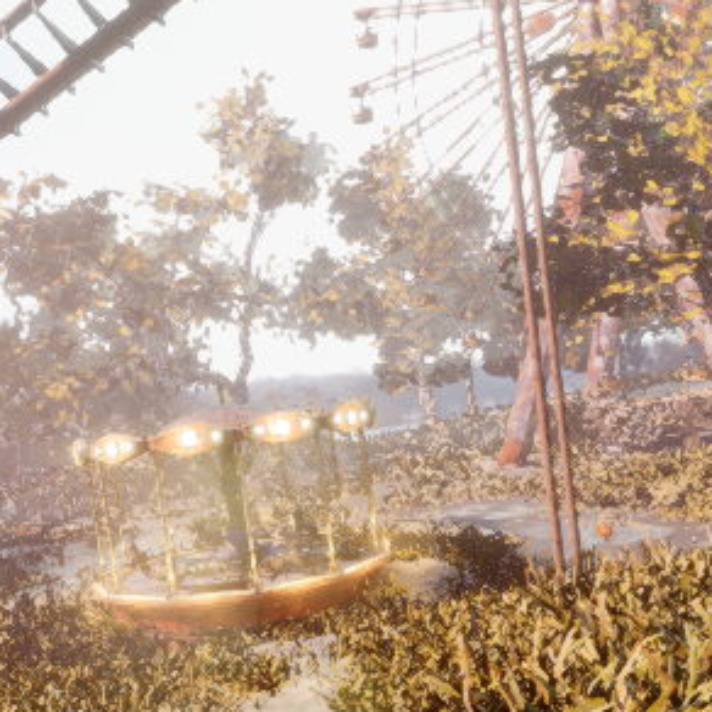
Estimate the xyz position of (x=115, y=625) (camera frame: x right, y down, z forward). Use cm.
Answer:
(-566, 638, 1709)

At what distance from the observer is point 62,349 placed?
224 ft

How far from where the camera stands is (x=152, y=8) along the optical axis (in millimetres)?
17254

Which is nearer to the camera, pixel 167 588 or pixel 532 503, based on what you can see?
pixel 167 588

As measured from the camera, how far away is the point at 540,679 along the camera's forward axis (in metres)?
8.31

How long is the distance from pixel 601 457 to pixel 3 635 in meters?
36.7

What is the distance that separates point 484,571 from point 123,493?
48.0 meters

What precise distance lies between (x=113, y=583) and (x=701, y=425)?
37.7 meters

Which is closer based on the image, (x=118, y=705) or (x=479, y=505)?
(x=118, y=705)

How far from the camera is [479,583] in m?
17.9

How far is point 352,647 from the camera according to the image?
11.9 metres

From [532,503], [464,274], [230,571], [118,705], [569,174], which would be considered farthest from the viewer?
[464,274]

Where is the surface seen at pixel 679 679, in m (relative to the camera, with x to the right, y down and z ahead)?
(3.18, 3.28, 7.92)

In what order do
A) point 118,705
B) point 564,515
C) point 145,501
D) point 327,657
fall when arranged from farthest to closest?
point 145,501, point 564,515, point 327,657, point 118,705

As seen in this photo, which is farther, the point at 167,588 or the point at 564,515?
the point at 564,515

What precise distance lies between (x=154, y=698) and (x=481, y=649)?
14.7 feet

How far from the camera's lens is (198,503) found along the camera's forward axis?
56859 millimetres

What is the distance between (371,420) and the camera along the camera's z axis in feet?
64.3

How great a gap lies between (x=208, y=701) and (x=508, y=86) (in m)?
10.6

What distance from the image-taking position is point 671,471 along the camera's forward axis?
1320 inches

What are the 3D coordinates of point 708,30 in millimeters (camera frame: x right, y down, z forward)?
(13270, -12166, 34561)

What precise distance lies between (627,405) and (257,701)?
4788cm

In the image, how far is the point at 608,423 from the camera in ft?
161
